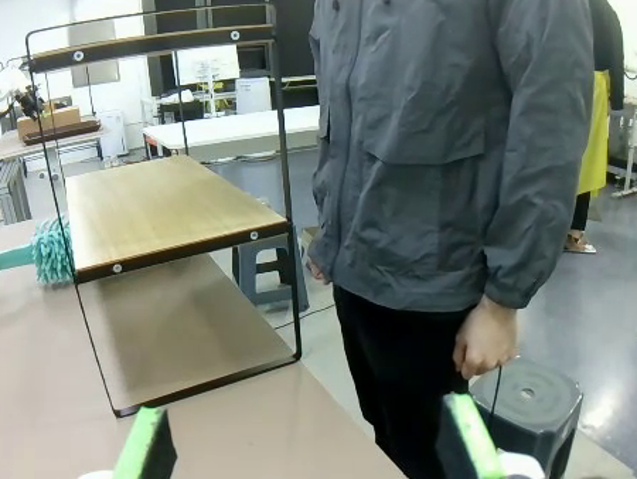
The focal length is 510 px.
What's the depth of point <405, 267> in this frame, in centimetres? Somewhere near 63.8 cm.
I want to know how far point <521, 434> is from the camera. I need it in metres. Roughly 1.028 m.
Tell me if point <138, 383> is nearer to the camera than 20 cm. No
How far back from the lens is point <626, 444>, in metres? Estimated at 1.375 m.
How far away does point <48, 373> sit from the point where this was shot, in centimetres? It's about 52.3 cm away.
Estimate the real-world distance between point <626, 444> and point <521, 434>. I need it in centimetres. roughly 70.2 cm
